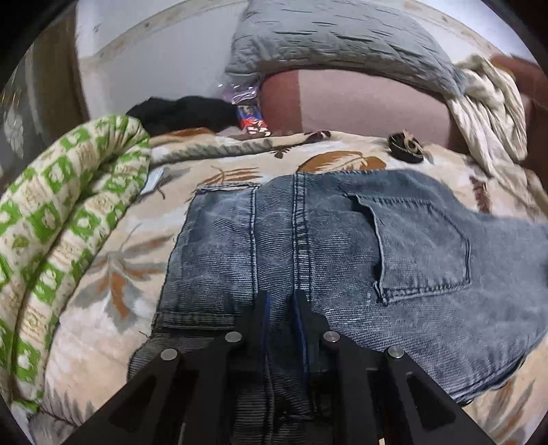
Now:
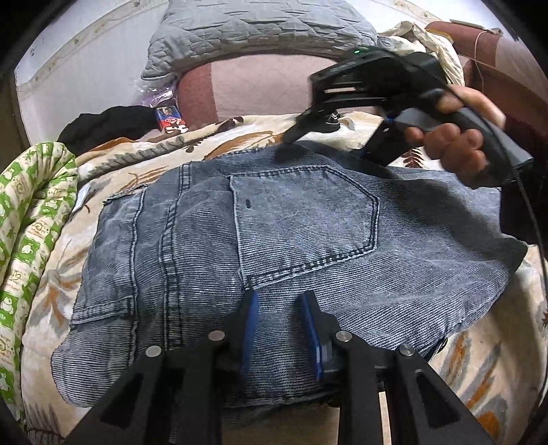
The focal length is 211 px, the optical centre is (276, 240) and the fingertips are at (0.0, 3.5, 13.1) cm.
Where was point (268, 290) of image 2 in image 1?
[400, 305]
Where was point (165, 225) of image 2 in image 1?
[293, 241]
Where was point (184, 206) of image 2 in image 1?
[315, 223]
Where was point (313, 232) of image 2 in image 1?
[431, 261]
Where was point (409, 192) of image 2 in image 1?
[489, 238]
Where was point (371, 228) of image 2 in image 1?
[466, 265]
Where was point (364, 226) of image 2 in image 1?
[462, 263]
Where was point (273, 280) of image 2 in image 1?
[405, 296]
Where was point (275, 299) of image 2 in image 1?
[404, 314]
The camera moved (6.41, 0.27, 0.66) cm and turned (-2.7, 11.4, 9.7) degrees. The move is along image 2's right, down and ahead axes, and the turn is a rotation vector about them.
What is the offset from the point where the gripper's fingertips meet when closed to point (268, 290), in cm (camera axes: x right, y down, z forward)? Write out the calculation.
In image 1: (400, 305)
Lens distortion: too large to triangulate
Estimated depth ≈ 11.6 cm
Right of the camera = (x - centre x) * depth / focal length = (268 - 276) * 11.6 / 211 = -0.4 cm
Down from the camera = (y - centre y) * depth / focal length = (290 - 240) * 11.6 / 211 = 2.7 cm
Offset = (right, down, depth) - fingertips = (-0.4, 2.7, 11.6) - (0.0, 3.5, 13.1) = (-0.4, -0.8, -1.5) cm
Would closing now pinch that exact spot? maybe
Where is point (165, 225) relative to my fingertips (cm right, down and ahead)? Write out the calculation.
In image 1: (293, 241)
Lens distortion: too large to triangulate
Estimated depth ≈ 13.1 cm
Right of the camera ≈ -7.7 cm
Down from the camera ≈ -1.0 cm
Offset = (right, down, depth) - fingertips = (-7.7, -1.0, 13.1) - (0.0, 3.5, 13.1) = (-7.7, -4.5, 0.0) cm
Would closing now pinch that exact spot? no
